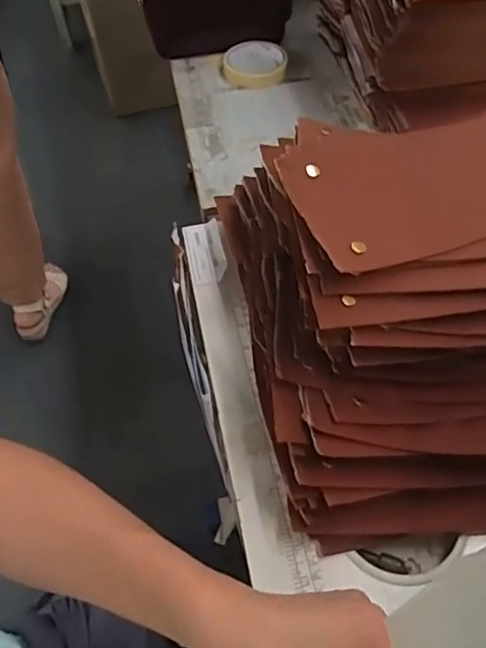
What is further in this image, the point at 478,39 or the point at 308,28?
the point at 308,28

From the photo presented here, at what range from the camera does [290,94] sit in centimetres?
72.9

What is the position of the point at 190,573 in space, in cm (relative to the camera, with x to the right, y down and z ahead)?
(-3.1, 14.8, 34.4)

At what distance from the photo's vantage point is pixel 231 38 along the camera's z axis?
0.780 m

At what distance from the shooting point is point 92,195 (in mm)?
1524

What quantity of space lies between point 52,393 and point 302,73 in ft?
3.764

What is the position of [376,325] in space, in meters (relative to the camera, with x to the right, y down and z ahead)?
(0.094, 0.001, 0.393)

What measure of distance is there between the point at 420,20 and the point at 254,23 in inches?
11.93

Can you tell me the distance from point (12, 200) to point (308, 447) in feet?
3.120

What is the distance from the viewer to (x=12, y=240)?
1.208 m

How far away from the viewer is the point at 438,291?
0.397m

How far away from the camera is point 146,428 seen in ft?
5.269

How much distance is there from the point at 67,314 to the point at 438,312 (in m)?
1.339

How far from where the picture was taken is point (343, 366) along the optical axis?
420 millimetres

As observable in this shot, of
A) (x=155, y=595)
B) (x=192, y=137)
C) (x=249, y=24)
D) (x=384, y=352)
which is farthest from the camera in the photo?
(x=249, y=24)

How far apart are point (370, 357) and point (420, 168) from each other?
0.168 meters

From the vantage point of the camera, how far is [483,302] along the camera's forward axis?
1.304ft

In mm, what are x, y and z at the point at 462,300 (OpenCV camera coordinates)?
(158, -17, 398)

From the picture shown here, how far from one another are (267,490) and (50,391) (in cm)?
122.9

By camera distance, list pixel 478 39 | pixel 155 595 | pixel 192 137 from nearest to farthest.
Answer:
pixel 155 595 → pixel 478 39 → pixel 192 137

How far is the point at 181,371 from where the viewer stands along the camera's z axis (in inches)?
63.29

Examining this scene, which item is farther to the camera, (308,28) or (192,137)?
(308,28)
